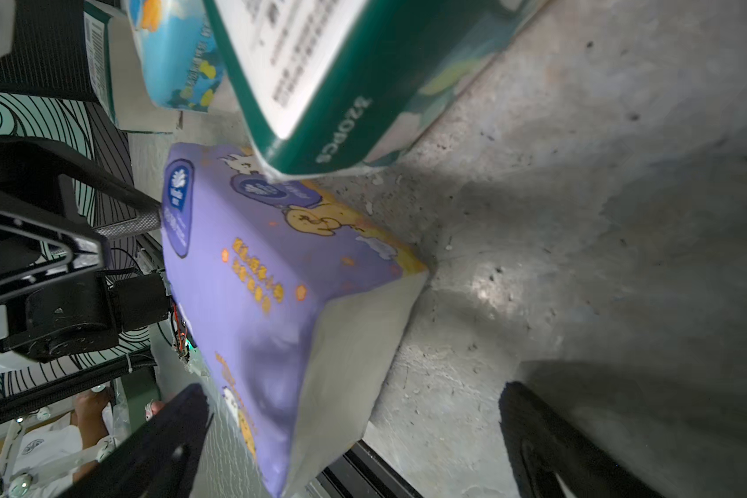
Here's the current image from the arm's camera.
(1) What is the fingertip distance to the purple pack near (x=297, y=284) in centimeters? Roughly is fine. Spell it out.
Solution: Four centimetres
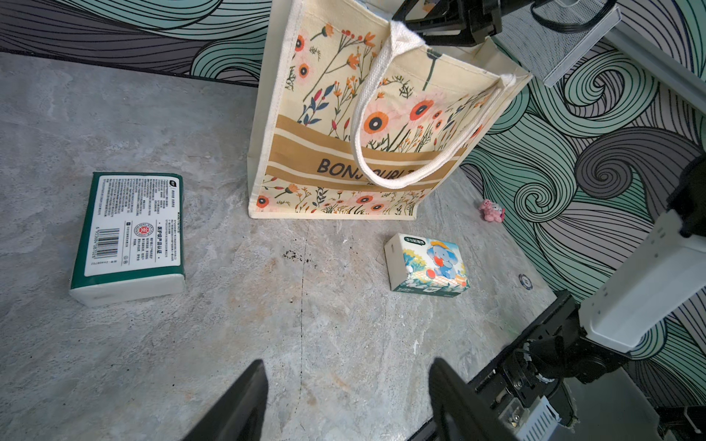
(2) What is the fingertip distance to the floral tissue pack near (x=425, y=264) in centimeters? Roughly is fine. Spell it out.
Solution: Thirty-six centimetres
